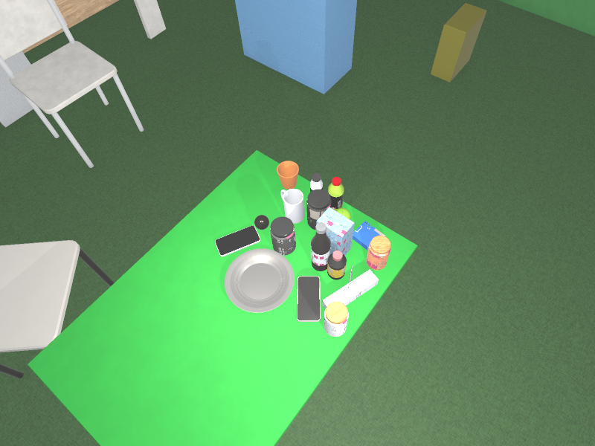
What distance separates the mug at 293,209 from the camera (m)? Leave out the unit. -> 1.4
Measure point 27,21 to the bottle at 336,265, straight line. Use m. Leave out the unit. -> 2.1
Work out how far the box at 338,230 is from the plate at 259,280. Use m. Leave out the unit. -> 0.3
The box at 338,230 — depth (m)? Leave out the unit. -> 1.3
